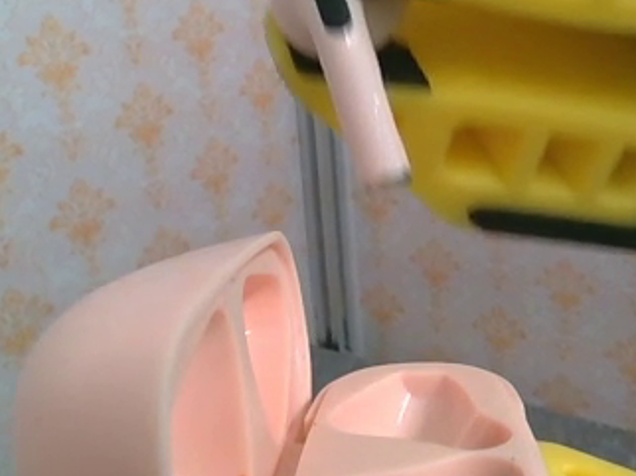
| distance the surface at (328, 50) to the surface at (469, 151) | 3.1 centimeters |
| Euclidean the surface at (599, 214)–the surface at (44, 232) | 55.3 centimeters |
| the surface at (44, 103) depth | 58.7 centimeters |
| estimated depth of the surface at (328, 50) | 8.2 centimeters |
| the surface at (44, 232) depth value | 60.6 centimeters |
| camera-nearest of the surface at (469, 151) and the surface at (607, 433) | the surface at (469, 151) |
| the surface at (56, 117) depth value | 59.8 centimeters |
